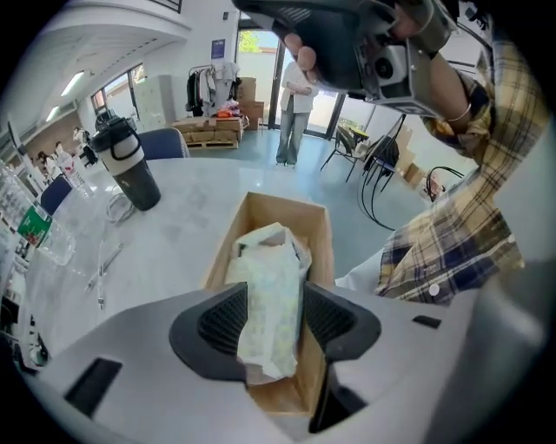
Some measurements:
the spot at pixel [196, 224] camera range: 236 mm
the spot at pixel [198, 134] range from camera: 1810 mm
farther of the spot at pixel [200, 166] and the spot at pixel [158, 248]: the spot at pixel [200, 166]
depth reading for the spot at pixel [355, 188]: 1829 mm
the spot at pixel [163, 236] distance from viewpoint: 206 mm
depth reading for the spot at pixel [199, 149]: 1936 mm
